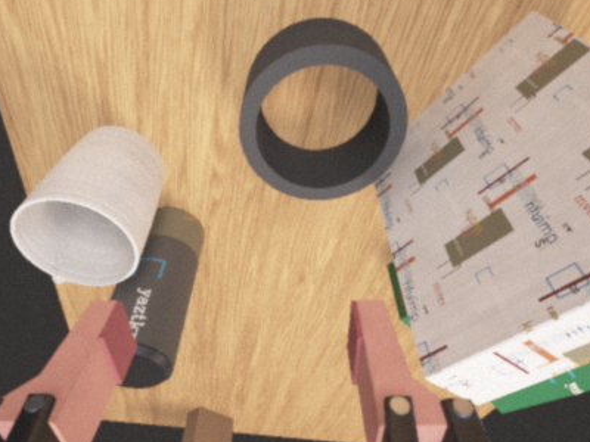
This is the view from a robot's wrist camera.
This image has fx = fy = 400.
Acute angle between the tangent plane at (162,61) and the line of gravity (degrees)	90
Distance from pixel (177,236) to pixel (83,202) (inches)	3.7
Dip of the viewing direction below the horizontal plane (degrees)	50
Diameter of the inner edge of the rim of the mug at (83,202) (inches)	2.7
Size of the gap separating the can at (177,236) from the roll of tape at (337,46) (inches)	3.5
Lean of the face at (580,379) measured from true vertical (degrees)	90
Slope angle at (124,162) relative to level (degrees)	87
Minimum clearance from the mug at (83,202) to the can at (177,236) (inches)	0.3
